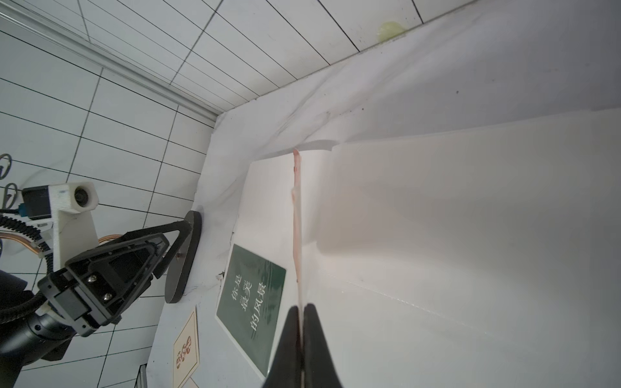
the point at x=481, y=99 camera range (centimeters): 16
more distant: the point at x=505, y=365 or the point at x=386, y=321: point at x=386, y=321
the point at x=390, y=268 z distance from camera (centimeters): 17
the point at x=441, y=278 depth (centimeters): 15
the point at x=170, y=285 distance to camera (centimeters): 53
est. distance the point at x=505, y=365 to the point at x=170, y=285 (centimeters): 61
distance the point at x=441, y=278 to the point at x=311, y=54 (centimeters): 30
